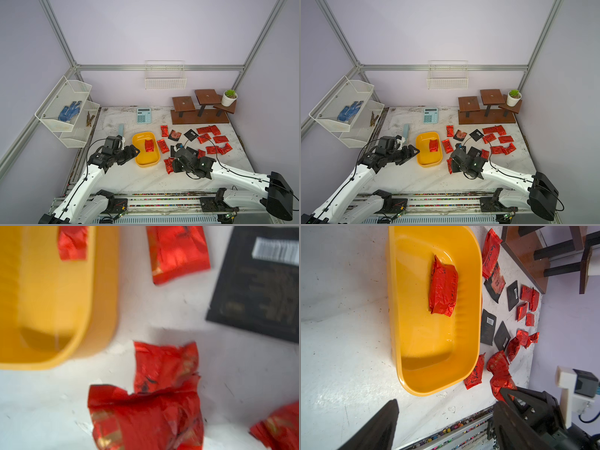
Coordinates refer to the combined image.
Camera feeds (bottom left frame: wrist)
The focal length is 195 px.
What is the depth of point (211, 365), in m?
0.175
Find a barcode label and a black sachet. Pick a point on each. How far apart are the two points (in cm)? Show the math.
Barcode label: pixel (278, 250), depth ~ 16.1 cm
Black sachet: pixel (268, 298), depth ~ 16.1 cm
Difference in the image plane ~ 3.8 cm
Depth difference = 16.1 - 16.1 = 0.0 cm
Distance = sqrt(difference in the image plane**2 + depth difference**2) = sqrt(3.8**2 + 0.0**2) = 3.8 cm
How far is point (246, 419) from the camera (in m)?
0.163
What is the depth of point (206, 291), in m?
0.180
